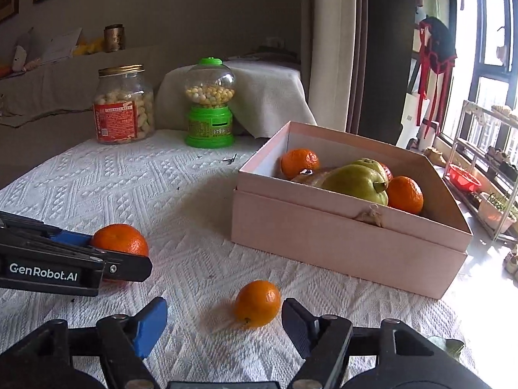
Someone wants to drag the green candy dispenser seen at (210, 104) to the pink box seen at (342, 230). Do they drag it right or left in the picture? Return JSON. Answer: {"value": "right"}
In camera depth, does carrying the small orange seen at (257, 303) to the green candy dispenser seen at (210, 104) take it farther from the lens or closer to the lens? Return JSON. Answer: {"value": "farther"}
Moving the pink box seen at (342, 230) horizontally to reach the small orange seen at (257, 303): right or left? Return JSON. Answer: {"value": "left"}
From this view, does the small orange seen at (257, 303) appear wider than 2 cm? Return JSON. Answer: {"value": true}
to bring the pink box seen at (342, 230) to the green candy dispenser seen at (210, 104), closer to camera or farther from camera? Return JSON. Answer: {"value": "farther"}
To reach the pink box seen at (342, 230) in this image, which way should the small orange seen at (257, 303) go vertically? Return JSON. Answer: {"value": "up"}
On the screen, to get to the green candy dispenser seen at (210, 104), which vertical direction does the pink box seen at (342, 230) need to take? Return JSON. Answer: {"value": "up"}
